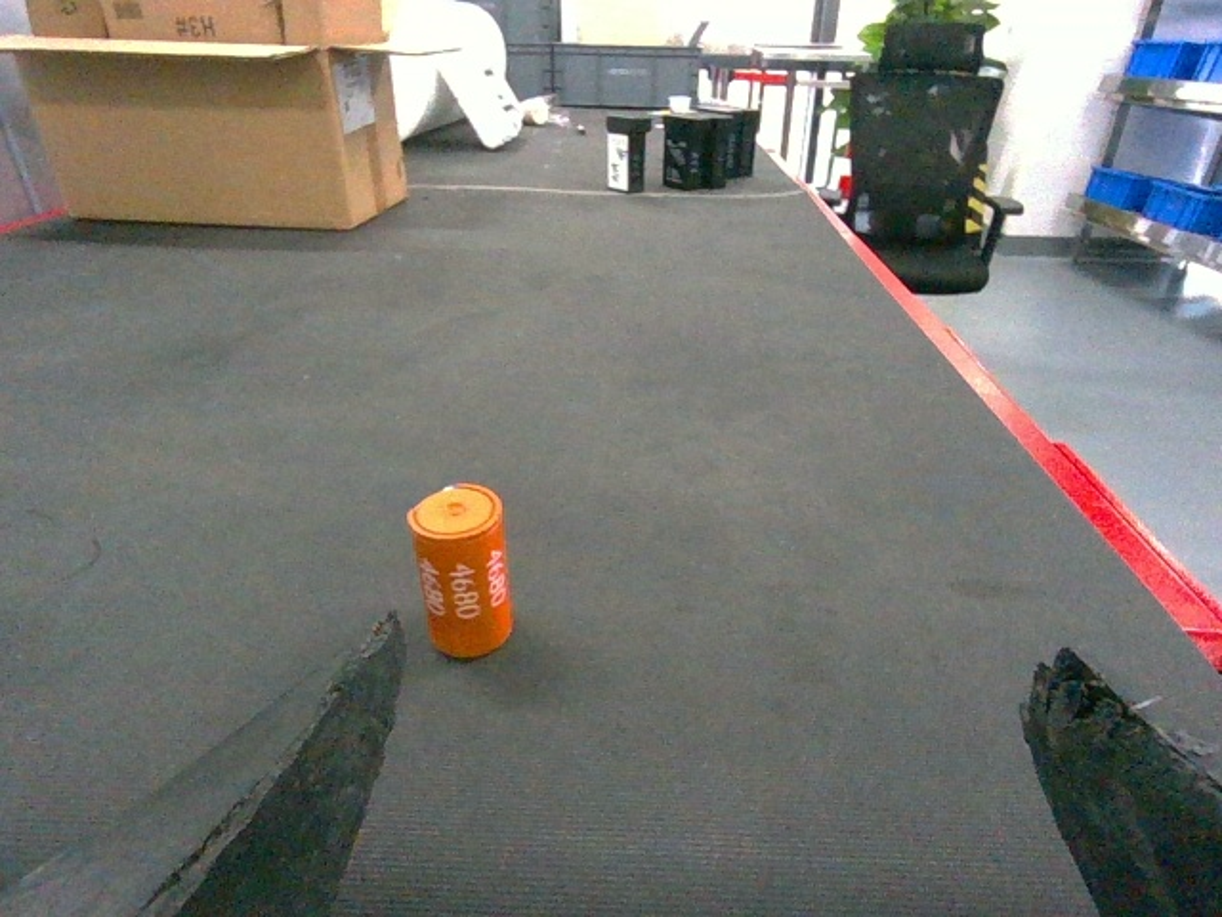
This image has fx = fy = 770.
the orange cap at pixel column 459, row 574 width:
4.3 cm
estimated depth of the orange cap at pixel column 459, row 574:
36.8 cm
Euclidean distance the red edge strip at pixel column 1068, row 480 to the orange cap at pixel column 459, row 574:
47.0 cm
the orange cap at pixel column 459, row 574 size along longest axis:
8.9 cm
